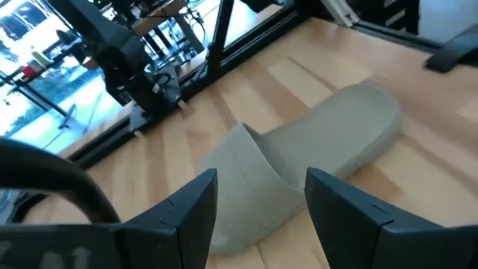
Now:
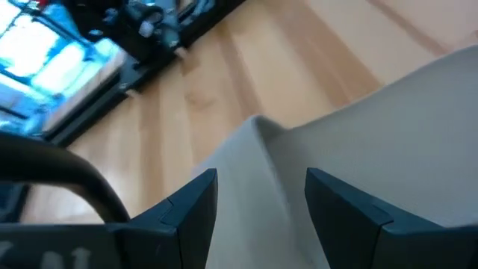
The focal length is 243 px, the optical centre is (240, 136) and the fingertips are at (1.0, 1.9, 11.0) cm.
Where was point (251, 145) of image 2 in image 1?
[246, 144]
